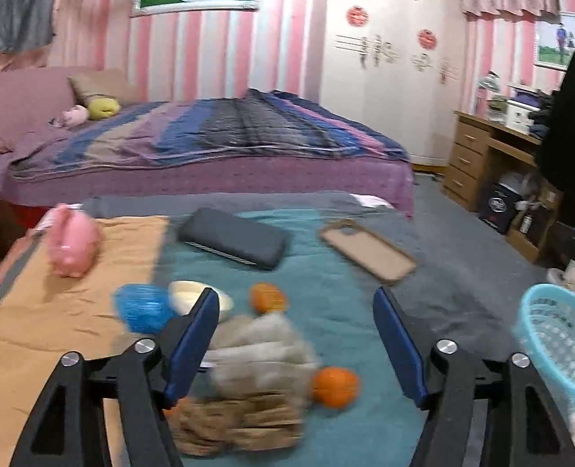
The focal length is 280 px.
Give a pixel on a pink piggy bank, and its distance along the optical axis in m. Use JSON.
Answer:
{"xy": [71, 245], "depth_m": 0.267}

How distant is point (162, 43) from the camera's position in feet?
6.72

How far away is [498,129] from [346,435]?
2159mm

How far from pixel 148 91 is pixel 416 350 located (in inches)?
119.15

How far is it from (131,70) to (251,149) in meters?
2.35

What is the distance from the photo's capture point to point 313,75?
2228 mm

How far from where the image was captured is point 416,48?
76.03 inches

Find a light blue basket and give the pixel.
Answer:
(563,341)

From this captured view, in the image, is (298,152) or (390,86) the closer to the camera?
(298,152)

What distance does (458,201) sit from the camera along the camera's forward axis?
193.5cm

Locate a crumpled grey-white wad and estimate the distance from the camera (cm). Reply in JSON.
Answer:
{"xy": [264, 359], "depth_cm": 19.8}

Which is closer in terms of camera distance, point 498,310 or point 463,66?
point 498,310

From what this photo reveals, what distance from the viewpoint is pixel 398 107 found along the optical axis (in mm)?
2216

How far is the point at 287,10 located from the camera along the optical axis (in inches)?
82.50

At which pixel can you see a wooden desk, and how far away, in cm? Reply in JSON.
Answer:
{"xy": [492, 162], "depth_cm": 161.7}

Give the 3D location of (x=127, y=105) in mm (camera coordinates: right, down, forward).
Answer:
(-1452, -1129, 1988)

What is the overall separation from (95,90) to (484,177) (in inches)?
128.10

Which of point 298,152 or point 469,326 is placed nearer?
point 469,326

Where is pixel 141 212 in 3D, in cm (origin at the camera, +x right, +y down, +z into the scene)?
(-24.8, -3.3, 42.3)

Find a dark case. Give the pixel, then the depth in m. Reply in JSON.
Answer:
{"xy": [234, 245], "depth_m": 0.362}

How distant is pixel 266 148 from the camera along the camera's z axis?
90.8 cm

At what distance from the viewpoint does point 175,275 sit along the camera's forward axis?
321 millimetres

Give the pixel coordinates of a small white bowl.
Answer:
(196, 296)
